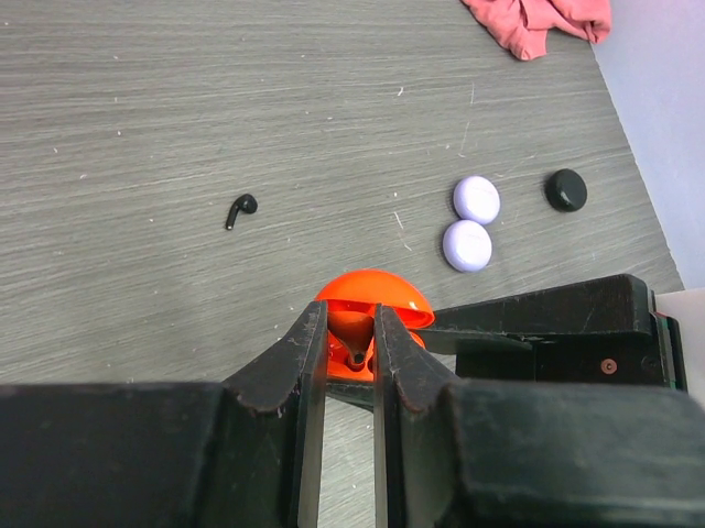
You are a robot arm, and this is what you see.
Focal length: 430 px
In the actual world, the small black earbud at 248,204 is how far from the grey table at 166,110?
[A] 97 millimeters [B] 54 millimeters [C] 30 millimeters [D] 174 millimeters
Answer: A
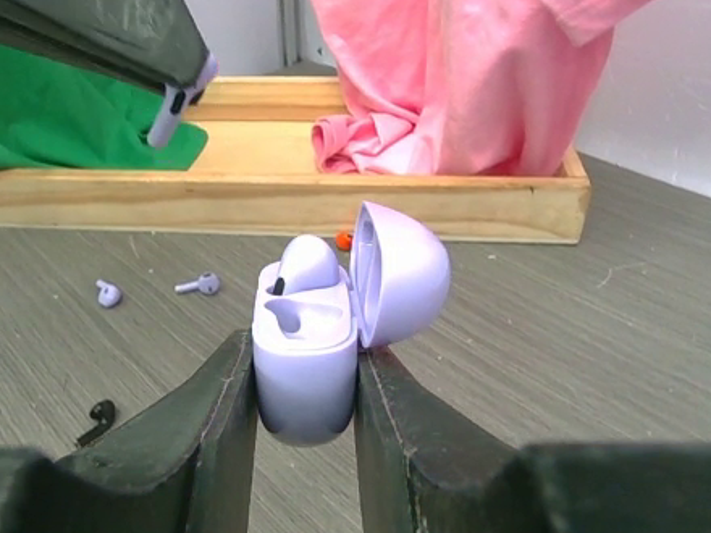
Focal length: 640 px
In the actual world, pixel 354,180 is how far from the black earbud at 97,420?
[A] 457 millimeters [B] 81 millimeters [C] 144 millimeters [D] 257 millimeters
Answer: D
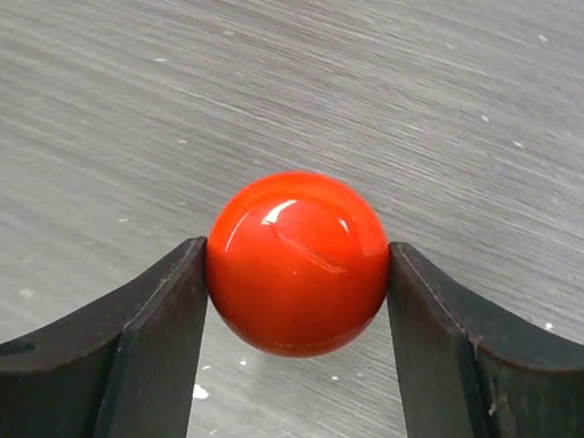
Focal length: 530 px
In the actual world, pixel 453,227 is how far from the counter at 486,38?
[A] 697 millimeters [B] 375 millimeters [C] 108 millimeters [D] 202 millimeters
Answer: C
